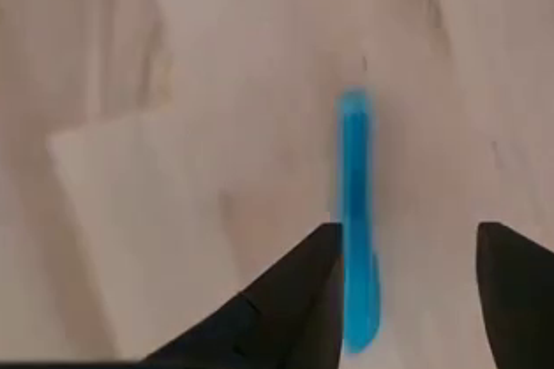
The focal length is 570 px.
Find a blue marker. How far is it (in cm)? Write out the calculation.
Position in the image: (357, 223)
Opposite edges: (351, 89), (363, 350)
Apparent size = sqrt((363 - 351)^2 + (350 - 89)^2) = 261 px
Physical size: about 9.1 cm
Distance = focal length * physical size / apparent size = 570 * 9.1 / 261 = 19.9 cm
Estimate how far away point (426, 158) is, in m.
0.203
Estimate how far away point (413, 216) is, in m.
0.204
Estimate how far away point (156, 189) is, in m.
0.190
